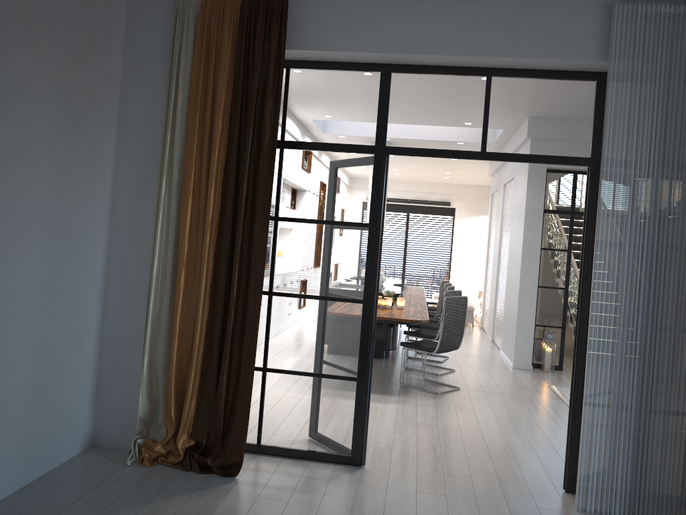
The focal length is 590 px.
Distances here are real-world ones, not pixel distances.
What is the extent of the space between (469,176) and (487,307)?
4107 mm

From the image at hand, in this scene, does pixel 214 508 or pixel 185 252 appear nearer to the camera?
pixel 214 508

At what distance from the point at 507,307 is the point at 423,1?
5934 millimetres

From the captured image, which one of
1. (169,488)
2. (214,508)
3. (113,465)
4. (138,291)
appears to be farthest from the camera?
(138,291)

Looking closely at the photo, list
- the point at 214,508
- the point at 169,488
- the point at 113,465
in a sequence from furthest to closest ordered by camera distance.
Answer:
the point at 113,465, the point at 169,488, the point at 214,508

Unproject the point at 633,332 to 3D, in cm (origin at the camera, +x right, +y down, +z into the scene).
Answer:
(172, 54, 352)

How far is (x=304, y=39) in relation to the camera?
3.84 metres

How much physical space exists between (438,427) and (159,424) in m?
2.32

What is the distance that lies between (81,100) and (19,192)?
773 millimetres

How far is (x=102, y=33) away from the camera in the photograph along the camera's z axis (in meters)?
3.72

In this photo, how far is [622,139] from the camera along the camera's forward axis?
3.56 meters

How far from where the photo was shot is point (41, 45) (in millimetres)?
3162

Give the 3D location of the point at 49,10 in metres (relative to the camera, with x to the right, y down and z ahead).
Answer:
(-1.58, -1.25, 3.21)

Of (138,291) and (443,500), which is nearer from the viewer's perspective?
(443,500)

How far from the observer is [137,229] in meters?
3.97

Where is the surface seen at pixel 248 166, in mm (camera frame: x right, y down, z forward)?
(-593, -474, 3742)

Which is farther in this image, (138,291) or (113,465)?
(138,291)

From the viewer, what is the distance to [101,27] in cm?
371

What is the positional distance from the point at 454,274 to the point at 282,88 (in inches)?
504

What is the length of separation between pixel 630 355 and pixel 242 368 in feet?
7.65

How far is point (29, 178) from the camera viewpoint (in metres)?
3.15

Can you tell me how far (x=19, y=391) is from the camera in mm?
3199

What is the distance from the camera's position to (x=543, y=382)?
23.5 feet
